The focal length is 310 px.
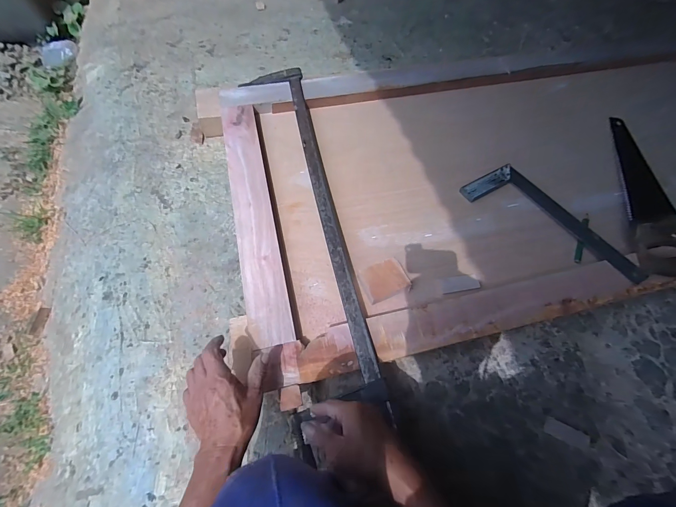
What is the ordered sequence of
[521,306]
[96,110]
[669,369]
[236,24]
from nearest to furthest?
1. [521,306]
2. [669,369]
3. [96,110]
4. [236,24]

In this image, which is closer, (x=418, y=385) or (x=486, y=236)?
(x=418, y=385)

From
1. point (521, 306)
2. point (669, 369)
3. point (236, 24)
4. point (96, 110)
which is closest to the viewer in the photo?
point (521, 306)

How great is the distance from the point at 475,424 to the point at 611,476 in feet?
0.786

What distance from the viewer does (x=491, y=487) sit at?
51.8 centimetres

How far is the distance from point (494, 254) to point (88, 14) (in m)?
1.607

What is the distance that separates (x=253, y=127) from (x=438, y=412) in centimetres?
73.0

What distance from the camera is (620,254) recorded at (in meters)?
0.613

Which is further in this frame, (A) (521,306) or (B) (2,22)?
(B) (2,22)

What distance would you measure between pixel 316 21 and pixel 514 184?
3.066 ft

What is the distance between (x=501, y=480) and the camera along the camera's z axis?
52.9 centimetres

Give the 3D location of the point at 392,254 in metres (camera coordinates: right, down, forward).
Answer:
(0.111, 0.002, 0.634)

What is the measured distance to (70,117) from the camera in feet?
3.025

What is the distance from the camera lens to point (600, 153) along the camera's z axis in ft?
2.554

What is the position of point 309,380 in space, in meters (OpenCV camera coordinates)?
(-0.045, 0.203, 0.500)

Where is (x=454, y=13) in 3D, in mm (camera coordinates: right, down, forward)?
(435, -898, 1170)

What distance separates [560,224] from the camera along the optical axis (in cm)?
66.8

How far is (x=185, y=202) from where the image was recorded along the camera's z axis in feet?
2.475

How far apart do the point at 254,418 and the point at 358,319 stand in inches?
8.55

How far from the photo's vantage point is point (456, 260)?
633mm

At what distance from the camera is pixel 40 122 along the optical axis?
0.957 meters

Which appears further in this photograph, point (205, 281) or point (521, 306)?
point (205, 281)

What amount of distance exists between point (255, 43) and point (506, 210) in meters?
0.954
